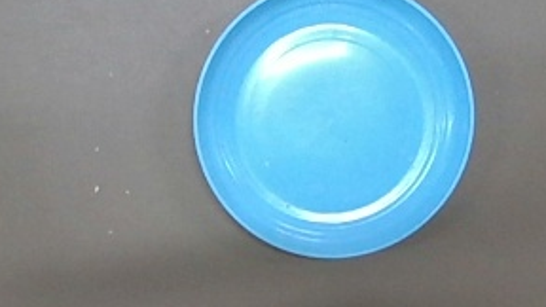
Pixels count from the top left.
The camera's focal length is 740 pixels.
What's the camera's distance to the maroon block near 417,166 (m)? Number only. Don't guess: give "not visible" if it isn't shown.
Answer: not visible
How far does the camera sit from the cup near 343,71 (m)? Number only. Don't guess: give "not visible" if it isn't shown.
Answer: not visible
